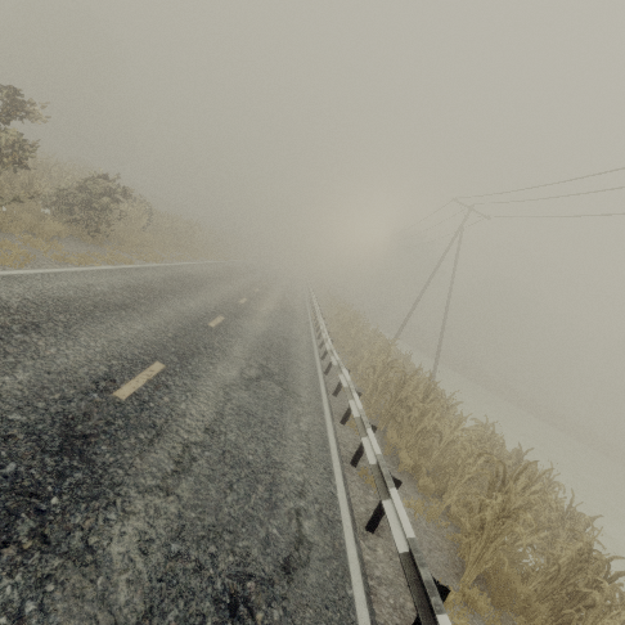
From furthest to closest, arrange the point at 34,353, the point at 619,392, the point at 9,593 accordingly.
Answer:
the point at 619,392
the point at 34,353
the point at 9,593

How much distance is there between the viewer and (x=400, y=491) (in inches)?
332

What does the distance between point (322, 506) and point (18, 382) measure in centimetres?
423

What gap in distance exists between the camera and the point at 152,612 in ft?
10.7

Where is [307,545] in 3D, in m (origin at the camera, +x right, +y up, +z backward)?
(-0.05, -2.73, -5.04)

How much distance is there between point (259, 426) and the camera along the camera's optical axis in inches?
286

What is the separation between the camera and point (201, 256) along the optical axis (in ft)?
91.7

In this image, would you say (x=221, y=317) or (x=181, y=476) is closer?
(x=181, y=476)

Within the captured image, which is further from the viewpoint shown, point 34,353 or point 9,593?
point 34,353

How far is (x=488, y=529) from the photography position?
6406 millimetres

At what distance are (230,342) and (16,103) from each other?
828cm

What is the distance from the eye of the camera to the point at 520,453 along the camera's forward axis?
11964 mm

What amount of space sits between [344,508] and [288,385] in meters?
4.30

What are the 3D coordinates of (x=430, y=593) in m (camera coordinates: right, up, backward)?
(1.10, -2.61, -4.01)

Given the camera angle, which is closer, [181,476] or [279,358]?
[181,476]

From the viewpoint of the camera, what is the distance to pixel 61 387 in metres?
5.25

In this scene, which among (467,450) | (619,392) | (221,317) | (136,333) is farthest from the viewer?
(619,392)

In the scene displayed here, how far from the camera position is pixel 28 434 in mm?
4245

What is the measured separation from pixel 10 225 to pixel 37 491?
1071 centimetres

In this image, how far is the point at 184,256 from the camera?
23.0 m

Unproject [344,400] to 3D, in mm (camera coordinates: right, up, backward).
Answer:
(941, -2611, -12543)
